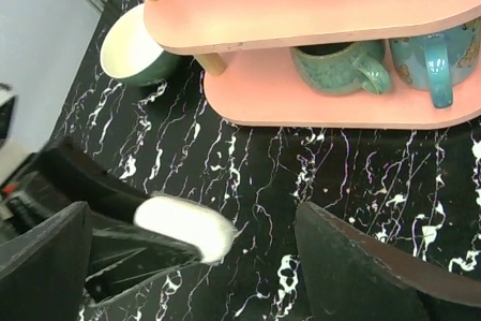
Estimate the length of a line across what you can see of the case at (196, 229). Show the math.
Real size ≈ 6.4 cm
Edge pixels: (145, 201), (229, 247)
Apparent size = √((229 - 145)² + (247 - 201)²) = 96 px
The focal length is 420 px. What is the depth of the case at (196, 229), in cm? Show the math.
Distance from the camera = focal length × real size / apparent size = 420 × 6.4 / 96 = 28.0 cm
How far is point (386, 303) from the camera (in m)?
0.080
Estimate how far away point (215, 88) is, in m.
0.635
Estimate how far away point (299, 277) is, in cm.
48.9
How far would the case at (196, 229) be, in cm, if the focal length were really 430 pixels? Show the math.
Distance from the camera = focal length × real size / apparent size = 430 × 6.4 / 96 = 28.7 cm
